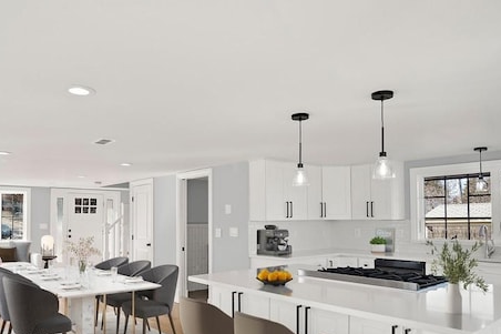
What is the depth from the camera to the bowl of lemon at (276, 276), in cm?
298.4
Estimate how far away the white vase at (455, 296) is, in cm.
214.5
